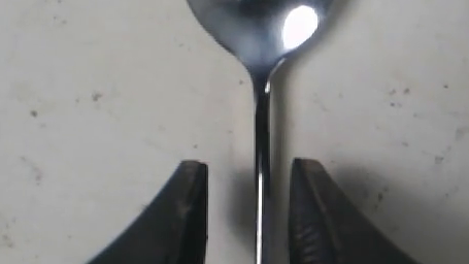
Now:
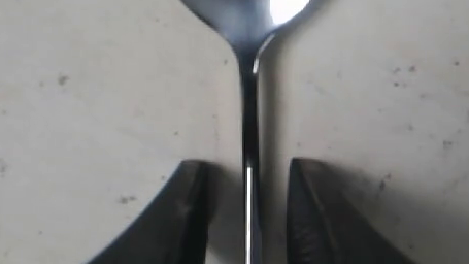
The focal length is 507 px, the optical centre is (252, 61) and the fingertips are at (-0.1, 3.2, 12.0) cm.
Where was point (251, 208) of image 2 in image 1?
[262, 214]
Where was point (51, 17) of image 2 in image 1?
[88, 41]
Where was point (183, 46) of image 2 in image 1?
[204, 69]
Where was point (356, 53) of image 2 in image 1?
[356, 76]
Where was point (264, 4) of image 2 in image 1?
[276, 33]
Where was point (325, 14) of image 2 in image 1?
[329, 42]
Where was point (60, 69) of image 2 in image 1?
[94, 87]
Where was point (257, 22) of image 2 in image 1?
[269, 48]
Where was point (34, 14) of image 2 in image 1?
[73, 39]
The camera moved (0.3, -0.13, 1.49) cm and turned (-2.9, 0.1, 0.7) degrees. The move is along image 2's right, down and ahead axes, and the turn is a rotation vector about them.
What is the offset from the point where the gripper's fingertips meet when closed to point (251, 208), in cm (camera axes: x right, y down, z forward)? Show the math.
In image 1: (262, 214)
Lens distortion: small
Corrected for the turn = (262, 214) rotated by (2.9, -0.1, -0.7) degrees = (263, 186)
Disparity in y = 186 − 208 = -22 px
Pixels from centre = 186 − 61 = 125 px
Depth = (focal length × move down − pixels from centre × move ahead) ÷ disparity = (507 × (-0.13) − 125 × 1.49) ÷ (-22) = (-65.91 − 186.25) ÷ (-22) = -252.16 ÷ (-22) = 11.5 cm
Right of the camera = (x − centre x) × depth ÷ focal length = (251 − 252) × 11.5 ÷ 507 = 0.0 cm
Down from the camera = (y − centre y) × depth ÷ focal length = (208 − 61) × 11.5 ÷ 507 = 3.3 cm
From the fingertips = (right, down, depth) − fingertips = (0.0, 3.3, 11.5) − (-0.1, 3.2, 12.0) = (0.1, 0.1, -0.5) cm
Between the fingers? yes
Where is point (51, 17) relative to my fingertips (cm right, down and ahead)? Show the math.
In image 1: (88, 41)
Lens distortion: small
Corrected for the turn = (88, 41) rotated by (2.9, -0.1, -0.7) degrees = (86, 17)
Disparity in x = 86 − 51 = 35 px
Pixels from centre = 86 − 252 = -166 px
Depth = (focal length × move right − pixels from centre × move ahead) ÷ disparity = (507 × 0.3 − (-166) × 1.49) ÷ 35 = (152.1 − (-247.34)) ÷ 35 = 399.44 ÷ 35 = 11.4 cm
Right of the camera = (x − centre x) × depth ÷ focal length = (51 − 252) × 11.4 ÷ 507 = -4.5 cm
Down from the camera = (y − centre y) × depth ÷ focal length = (17 − 61) × 11.4 ÷ 507 = -1.0 cm
From the fingertips = (right, down, depth) − fingertips = (-4.5, -1.0, 11.4) − (-0.1, 3.2, 12.0) = (-4.4, -4.2, -0.6) cm
Between the fingers? no
